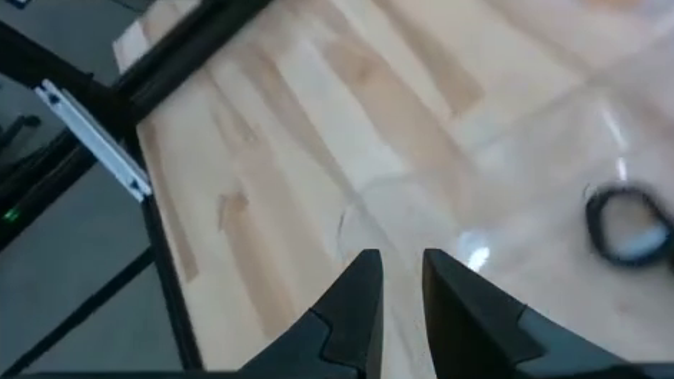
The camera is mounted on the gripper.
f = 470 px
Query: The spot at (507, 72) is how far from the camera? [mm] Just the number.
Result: 350
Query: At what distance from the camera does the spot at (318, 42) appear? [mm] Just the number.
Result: 471
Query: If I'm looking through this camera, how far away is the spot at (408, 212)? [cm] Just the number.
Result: 34.8
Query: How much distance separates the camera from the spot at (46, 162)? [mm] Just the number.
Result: 607
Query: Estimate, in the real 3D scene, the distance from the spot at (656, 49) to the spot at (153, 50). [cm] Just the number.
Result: 51.9
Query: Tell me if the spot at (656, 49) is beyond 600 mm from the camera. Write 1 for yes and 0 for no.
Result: 0
